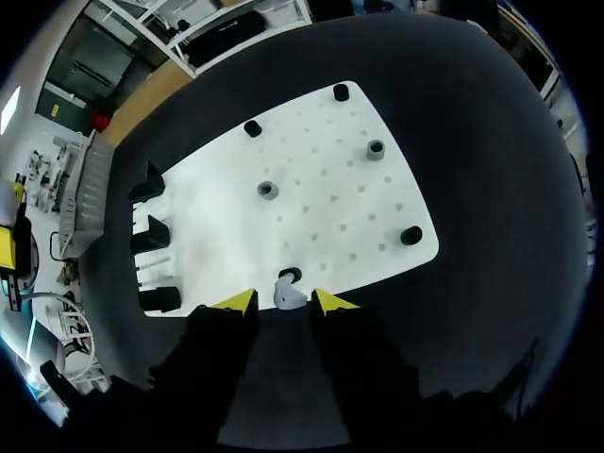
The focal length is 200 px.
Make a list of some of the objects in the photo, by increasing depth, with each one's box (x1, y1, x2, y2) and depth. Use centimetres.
gray hollow cylinder: [367, 140, 385, 161], 12.1 cm
white board: [134, 81, 439, 316], 13.3 cm
black plastic bracket: [139, 287, 181, 312], 13.8 cm
gray hollow cylinder: [258, 181, 279, 200], 13.9 cm
black plastic bracket: [131, 215, 171, 255], 15.1 cm
black plastic bracket: [129, 161, 165, 204], 16.9 cm

